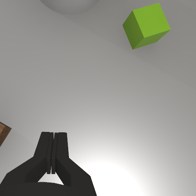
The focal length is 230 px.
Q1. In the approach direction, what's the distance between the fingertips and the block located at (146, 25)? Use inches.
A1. ~2.4 in

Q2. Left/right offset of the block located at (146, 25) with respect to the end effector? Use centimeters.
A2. 7.7 cm right

